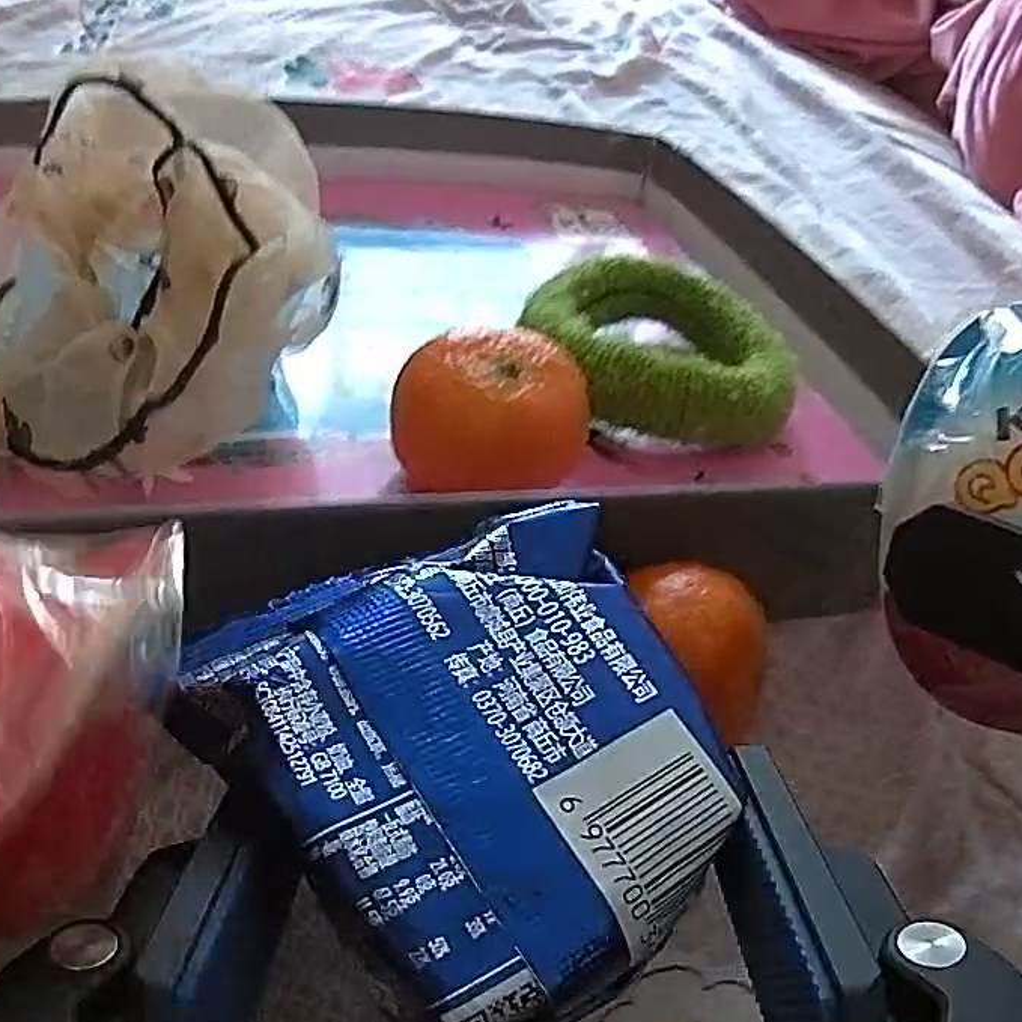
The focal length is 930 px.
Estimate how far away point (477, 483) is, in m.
0.175
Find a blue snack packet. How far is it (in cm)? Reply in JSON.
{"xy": [486, 757], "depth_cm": 10.0}
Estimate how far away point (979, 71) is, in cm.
63.9
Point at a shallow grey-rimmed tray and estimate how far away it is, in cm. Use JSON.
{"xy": [813, 560], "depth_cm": 18.5}
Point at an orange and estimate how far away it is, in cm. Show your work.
Pixel: (486, 405)
Opposite edges: (391, 414), (589, 405)
Span in the image = sqrt((589 - 391)^2 + (414 - 405)^2) = 198 px
Physical span: about 3.9 cm
Distance from the camera = focal length * physical span / span in the image = 930 * 3.9 / 198 = 18.3 cm
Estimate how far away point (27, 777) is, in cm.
7.0
